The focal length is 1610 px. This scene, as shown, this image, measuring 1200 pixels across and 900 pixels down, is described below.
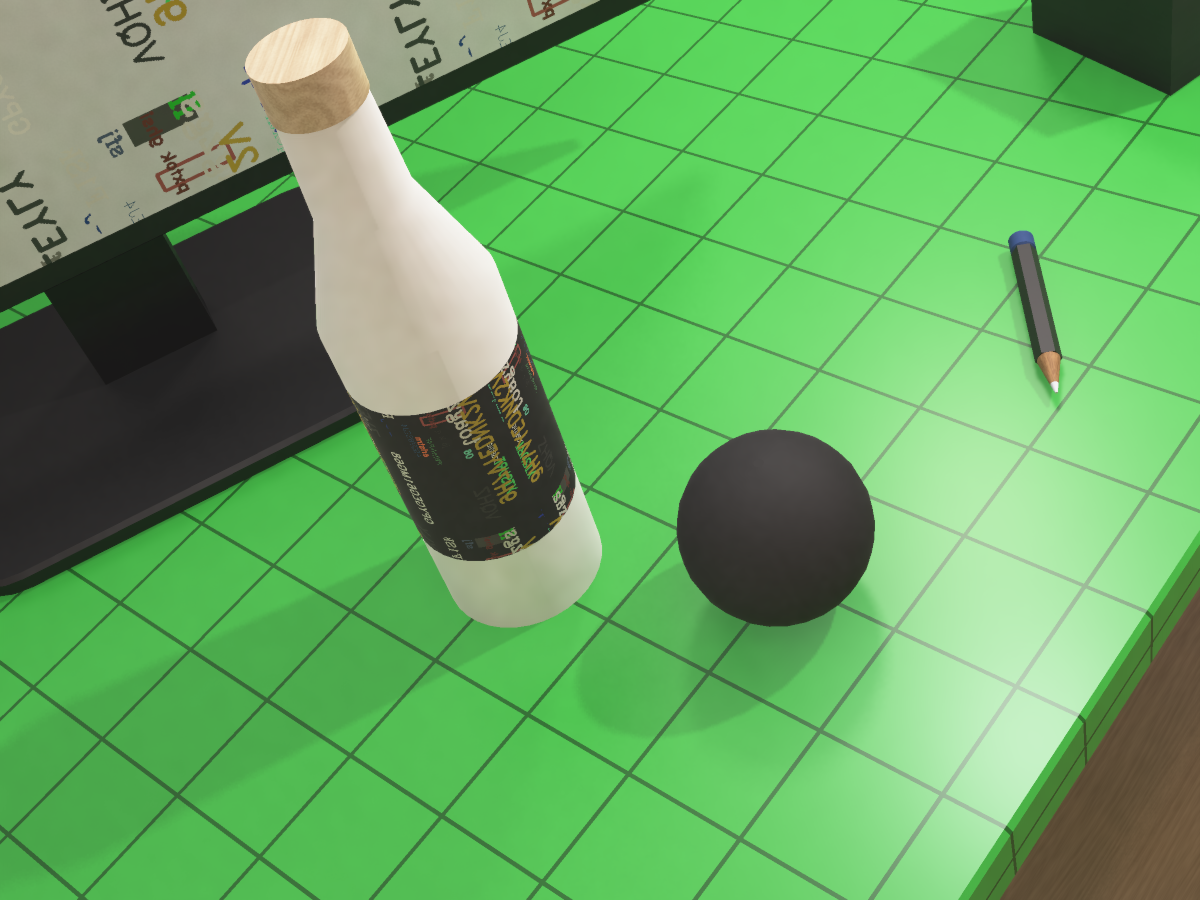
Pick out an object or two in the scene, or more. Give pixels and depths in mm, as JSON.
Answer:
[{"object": "pencil", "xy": [1036, 306], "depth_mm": 618}]

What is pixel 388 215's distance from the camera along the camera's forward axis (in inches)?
18.44

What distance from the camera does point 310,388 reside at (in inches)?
27.08

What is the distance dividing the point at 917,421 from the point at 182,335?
331mm

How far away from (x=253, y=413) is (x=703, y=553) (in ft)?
0.809

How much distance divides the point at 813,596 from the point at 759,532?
0.029 metres

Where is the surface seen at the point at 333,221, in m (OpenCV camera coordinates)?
(-0.077, -0.066, 0.467)

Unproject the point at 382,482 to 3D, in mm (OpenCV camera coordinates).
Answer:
(-88, 13, 654)

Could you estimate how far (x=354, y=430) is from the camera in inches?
26.71

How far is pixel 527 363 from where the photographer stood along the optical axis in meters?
0.526

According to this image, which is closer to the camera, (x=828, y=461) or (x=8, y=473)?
(x=828, y=461)

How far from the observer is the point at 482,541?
0.551 m

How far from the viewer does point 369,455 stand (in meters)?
0.666

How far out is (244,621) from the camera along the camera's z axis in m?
0.621

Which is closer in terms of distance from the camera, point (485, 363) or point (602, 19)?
point (485, 363)

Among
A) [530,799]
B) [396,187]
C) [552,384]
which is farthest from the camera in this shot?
[552,384]

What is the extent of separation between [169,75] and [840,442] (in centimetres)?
30.0

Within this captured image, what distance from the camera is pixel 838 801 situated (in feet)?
1.671
